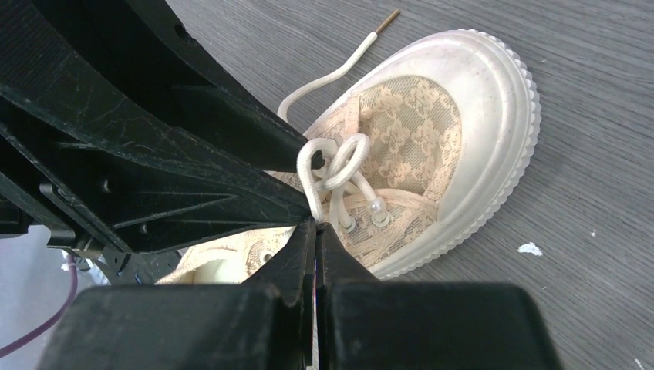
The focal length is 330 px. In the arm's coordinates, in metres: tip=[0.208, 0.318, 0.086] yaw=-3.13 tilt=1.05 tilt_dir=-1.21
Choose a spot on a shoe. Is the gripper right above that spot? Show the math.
Shoe: pixel (432, 123)
Where the gripper would land: (377, 225)
Error right in the picture ≈ 0.046 m
Error up in the picture ≈ 0.047 m
Picture right, in the arm's axes = (cos(yaw), sin(yaw)) = (cos(-3.13), sin(-3.13)) = (-1.000, -0.012)
Picture up, in the arm's axes = (-sin(yaw), cos(yaw)) = (0.012, -1.000)
Move = error right × picture right + error up × picture up = 0.046 × (-1.000, -0.012) + 0.047 × (0.012, -1.000) = (-0.045, -0.048) m
New position = tip + move = (0.208, 0.318) + (-0.045, -0.048) = (0.163, 0.270) m
Length of the move = √((-0.045)² + (-0.048)²) = 0.066 m
Lined up (within 0.02 m)? 0.066 ≥ 0.02, so no
